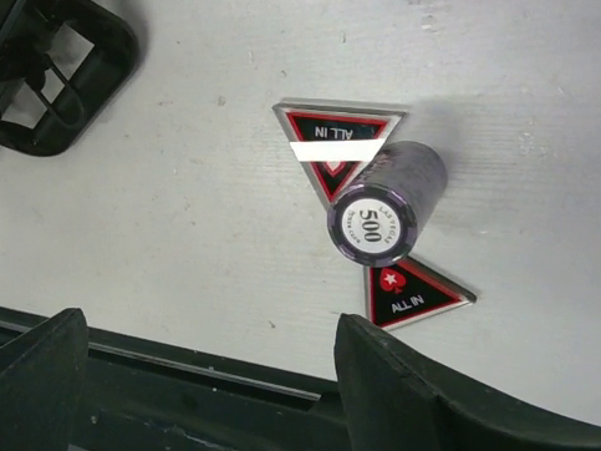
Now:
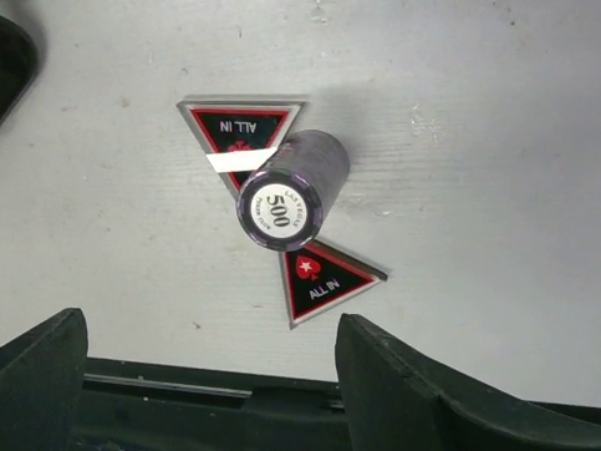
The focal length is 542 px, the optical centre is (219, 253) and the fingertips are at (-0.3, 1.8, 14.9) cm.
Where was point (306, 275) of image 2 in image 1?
[390, 288]
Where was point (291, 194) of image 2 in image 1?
[386, 210]
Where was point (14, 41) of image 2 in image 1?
[118, 35]
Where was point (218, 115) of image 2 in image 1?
[314, 120]
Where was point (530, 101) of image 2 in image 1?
out of view
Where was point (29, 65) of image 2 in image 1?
[130, 58]
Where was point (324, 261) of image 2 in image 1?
[410, 275]
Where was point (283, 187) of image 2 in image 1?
[377, 202]
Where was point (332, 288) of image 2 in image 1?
[416, 304]
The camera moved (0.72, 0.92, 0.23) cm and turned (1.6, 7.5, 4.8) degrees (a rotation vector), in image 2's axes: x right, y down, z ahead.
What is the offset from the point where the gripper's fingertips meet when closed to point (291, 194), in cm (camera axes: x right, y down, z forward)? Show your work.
In image 1: (386, 210)
Lens distortion: small
With the camera's turn undone = (386, 210) rotated by (-1.6, -7.5, -4.8) degrees = (307, 216)
Disparity in y = 216 − 194 = 22 px
Pixels from centre = 216 − 253 = -37 px
Depth = (focal length × move down − pixels from centre × move ahead) ÷ disparity = (542 × 0.92 − (-37) × 0.23) ÷ 22 = (498.64 − (-8.51)) ÷ 22 = 507.15 ÷ 22 = 23.1 cm
Right of the camera = (x − centre x) × depth ÷ focal length = (291 − 219) × 23.1 ÷ 542 = 3.1 cm
Down from the camera = (y − centre y) × depth ÷ focal length = (194 − 253) × 23.1 ÷ 542 = -2.5 cm
From the fingertips = (right, down, depth) − fingertips = (3.1, -2.5, 23.1) − (-0.3, 1.8, 14.9) = (3.4, -4.3, 8.2) cm
Is that point where the fingertips would close? no
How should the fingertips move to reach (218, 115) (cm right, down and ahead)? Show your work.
In image 1: (314, 120)
Lens distortion: small
With the camera's turn undone = (314, 120) rotated by (-1.6, -7.5, -4.8) degrees = (231, 133)
Disparity in y = 133 − 115 = 18 px
Pixels from centre = 133 − 253 = -120 px
Depth = (focal length × move down − pixels from centre × move ahead) ÷ disparity = (542 × 0.92 − (-120) × 0.23) ÷ 18 = (498.64 − (-27.6)) ÷ 18 = 526.24 ÷ 18 = 29.2 cm
Right of the camera = (x − centre x) × depth ÷ focal length = (218 − 219) × 29.2 ÷ 542 = -0.1 cm
Down from the camera = (y − centre y) × depth ÷ focal length = (115 − 253) × 29.2 ÷ 542 = -7.4 cm
From the fingertips = (right, down, depth) − fingertips = (-0.1, -7.4, 29.2) − (-0.3, 1.8, 14.9) = (0.2, -9.2, 14.3) cm
Is that point where the fingertips would close? no
